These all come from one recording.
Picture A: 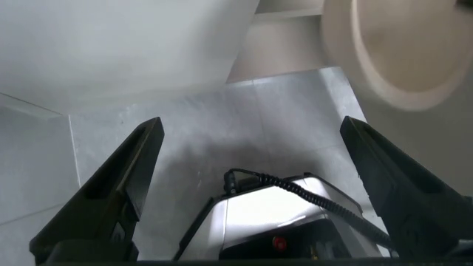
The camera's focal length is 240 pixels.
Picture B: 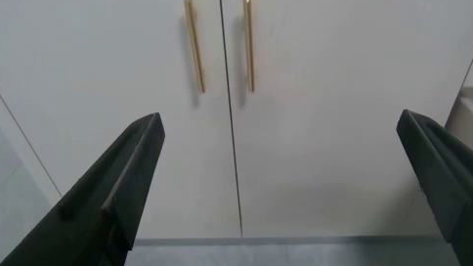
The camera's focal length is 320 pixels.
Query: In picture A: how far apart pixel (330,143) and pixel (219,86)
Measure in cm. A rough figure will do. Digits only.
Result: 42
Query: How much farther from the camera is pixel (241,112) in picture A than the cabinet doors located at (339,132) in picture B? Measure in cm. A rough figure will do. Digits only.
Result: 16
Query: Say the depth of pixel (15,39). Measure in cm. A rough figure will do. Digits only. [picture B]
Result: 49
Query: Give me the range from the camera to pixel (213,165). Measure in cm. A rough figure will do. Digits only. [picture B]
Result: 64
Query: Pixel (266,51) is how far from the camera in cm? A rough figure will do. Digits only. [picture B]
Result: 48
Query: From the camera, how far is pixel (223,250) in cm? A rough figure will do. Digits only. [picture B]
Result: 88
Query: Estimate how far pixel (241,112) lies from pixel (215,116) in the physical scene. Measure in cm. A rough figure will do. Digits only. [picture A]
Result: 8
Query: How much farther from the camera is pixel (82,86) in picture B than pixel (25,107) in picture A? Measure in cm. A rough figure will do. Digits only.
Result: 11
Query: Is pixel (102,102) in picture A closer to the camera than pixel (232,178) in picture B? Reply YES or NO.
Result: YES
